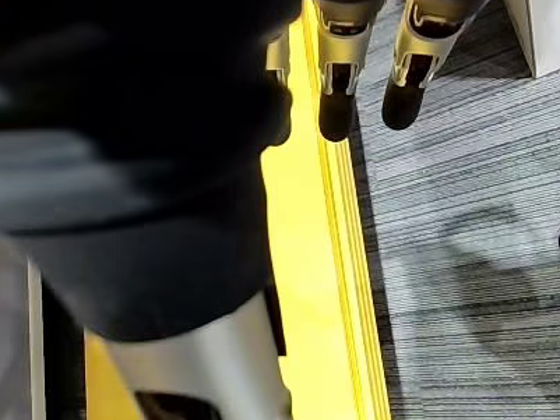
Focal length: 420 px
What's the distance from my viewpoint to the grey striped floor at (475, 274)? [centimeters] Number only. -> 52.6
